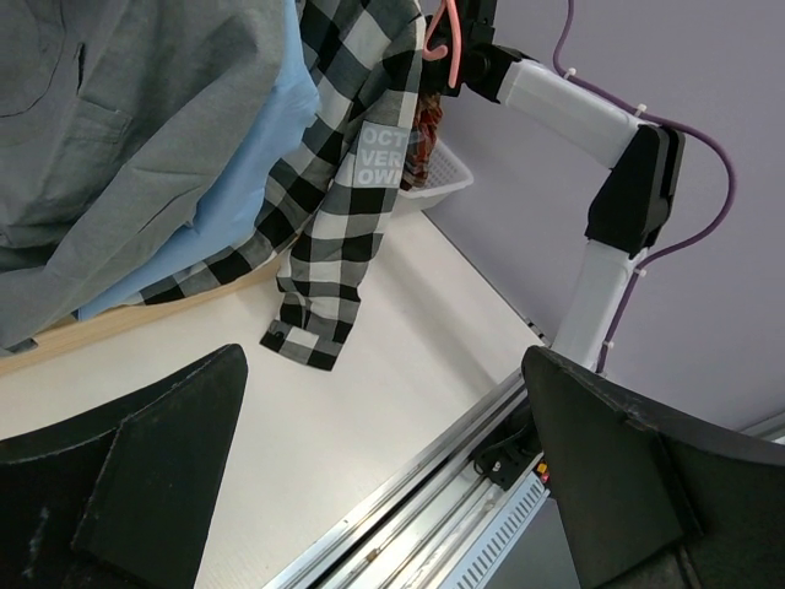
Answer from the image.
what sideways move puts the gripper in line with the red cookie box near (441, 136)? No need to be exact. Not in this picture.
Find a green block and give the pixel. No green block visible.
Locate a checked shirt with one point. (331, 221)
